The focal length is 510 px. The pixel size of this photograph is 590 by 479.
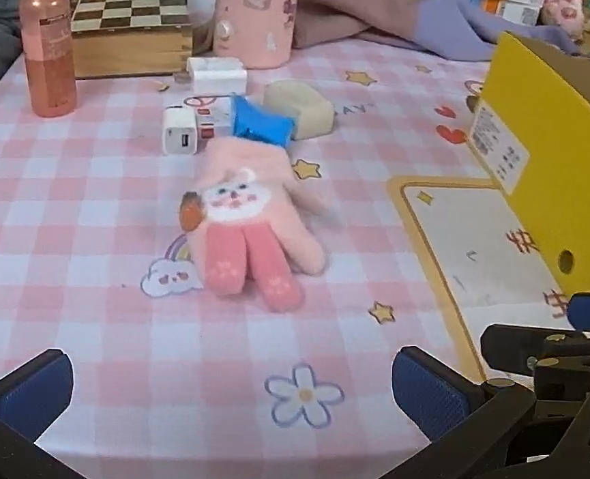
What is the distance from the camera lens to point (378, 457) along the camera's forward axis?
0.237 m

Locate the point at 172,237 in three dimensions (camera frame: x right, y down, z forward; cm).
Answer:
(-7.8, -0.1, 32.2)

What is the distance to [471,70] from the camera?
2.081 feet

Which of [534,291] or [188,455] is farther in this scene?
[534,291]

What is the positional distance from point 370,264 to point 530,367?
6.62 inches

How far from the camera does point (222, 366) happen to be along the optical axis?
26.0 cm

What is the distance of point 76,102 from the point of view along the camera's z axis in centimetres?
41.8

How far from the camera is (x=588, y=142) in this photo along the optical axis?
1.031 feet

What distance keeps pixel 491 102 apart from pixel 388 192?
0.143 meters

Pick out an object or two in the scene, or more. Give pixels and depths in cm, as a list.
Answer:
- blue packet (262,120): 39.3 cm
- pink glove (249,220): 31.1 cm

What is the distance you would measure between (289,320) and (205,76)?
26.2 cm

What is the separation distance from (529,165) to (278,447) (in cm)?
29.8

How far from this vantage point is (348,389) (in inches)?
10.36

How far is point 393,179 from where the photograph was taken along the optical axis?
41.1 centimetres

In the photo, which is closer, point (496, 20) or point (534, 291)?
point (534, 291)

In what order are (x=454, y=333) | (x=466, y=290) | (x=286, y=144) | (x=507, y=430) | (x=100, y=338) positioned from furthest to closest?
(x=286, y=144)
(x=466, y=290)
(x=454, y=333)
(x=100, y=338)
(x=507, y=430)

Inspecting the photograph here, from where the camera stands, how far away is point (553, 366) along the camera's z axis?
0.452ft

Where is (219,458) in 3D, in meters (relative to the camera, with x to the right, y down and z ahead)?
(-0.034, 0.103, 0.223)
